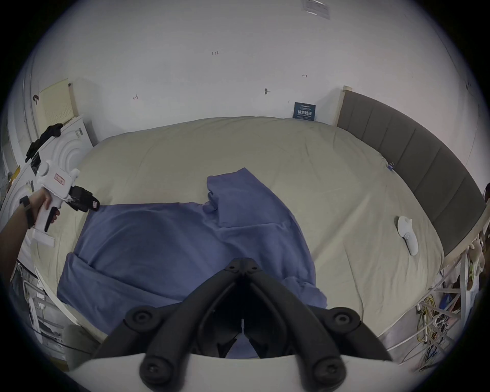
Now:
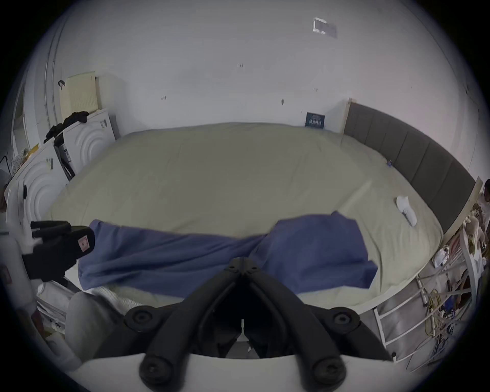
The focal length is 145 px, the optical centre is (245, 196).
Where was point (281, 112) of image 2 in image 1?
[265, 104]
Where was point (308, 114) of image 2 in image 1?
[297, 104]
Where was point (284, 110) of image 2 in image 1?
[269, 101]
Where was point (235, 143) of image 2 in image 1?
[203, 150]
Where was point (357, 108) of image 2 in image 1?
[354, 98]
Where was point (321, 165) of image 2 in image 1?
[306, 177]
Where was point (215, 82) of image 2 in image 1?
[188, 75]
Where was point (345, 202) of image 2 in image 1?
[331, 237]
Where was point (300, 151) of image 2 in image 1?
[281, 156]
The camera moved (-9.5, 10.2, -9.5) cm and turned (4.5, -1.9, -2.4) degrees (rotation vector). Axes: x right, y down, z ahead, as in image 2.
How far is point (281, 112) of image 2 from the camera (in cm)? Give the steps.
Match in image 1: (265, 104)
Lens distortion: too large to triangulate
Estimated depth ~ 102.6 cm
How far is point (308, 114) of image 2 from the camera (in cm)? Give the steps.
Match in image 1: (297, 104)
Lens distortion: too large to triangulate
Estimated depth ~ 101.9 cm
